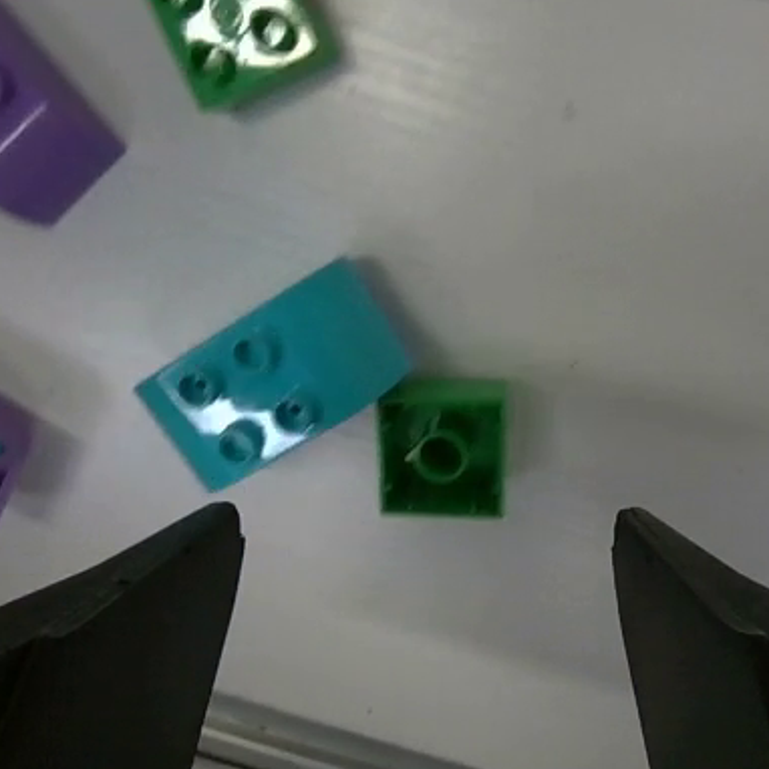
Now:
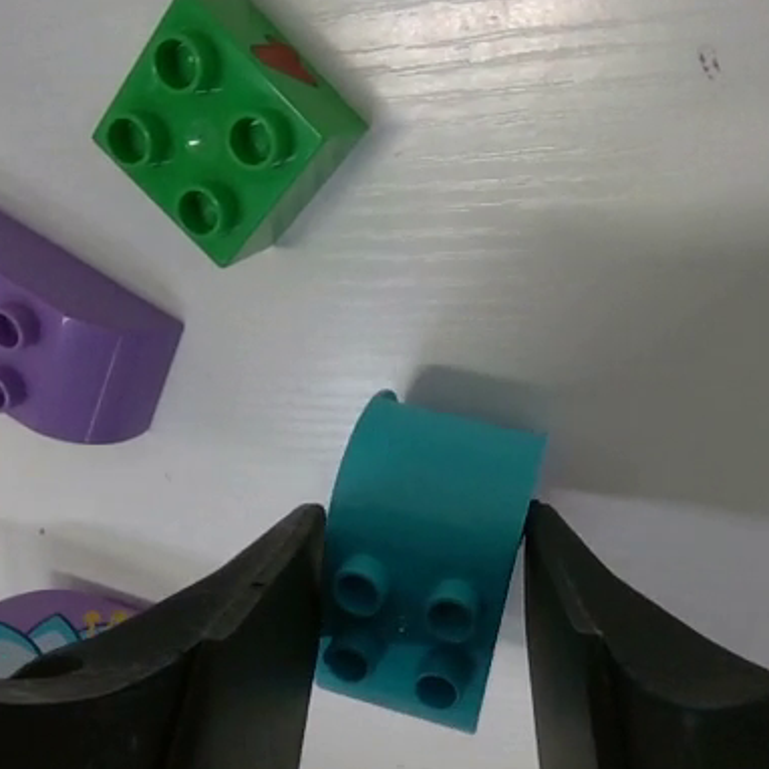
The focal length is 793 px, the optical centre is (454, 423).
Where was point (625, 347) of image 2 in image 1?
[461, 277]
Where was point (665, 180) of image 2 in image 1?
[522, 173]
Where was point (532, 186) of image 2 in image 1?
[437, 144]
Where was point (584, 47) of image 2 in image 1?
[501, 69]
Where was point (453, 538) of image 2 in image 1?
[316, 352]
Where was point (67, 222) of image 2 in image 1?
[57, 28]
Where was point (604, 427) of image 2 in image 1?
[428, 331]
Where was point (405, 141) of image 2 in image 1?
[361, 80]
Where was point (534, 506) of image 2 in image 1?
on the gripper
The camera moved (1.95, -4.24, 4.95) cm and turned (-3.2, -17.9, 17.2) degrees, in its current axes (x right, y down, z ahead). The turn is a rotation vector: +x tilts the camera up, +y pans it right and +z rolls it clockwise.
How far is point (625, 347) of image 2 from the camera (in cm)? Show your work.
In image 1: (461, 277)
Lens distortion: small
Corrected for the turn = (461, 277) rotated by (3.2, 17.9, -17.2) degrees = (661, 190)
Shift in y = 190 − 347 = -157 px
Pixels from centre = 190 − 423 = -233 px
Depth = (focal length × move down − pixels from centre × move ahead) ÷ shift = (793 × (-4.24) − (-233) × 4.95) ÷ (-157) = (-3362.32 − (-1153.35)) ÷ (-157) = -2208.97 ÷ (-157) = 14.1 cm
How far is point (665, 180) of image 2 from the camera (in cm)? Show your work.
In image 1: (522, 173)
Lens distortion: small
Corrected for the turn = (522, 173) rotated by (3.2, 17.9, -17.2) degrees = (693, 57)
Shift in y = 57 − 180 = -123 px
Pixels from centre = 57 − 423 = -366 px
Depth = (focal length × move down − pixels from centre × move ahead) ÷ shift = (793 × (-4.24) − (-366) × 4.95) ÷ (-123) = (-3362.32 − (-1811.7)) ÷ (-123) = -1550.62 ÷ (-123) = 12.6 cm
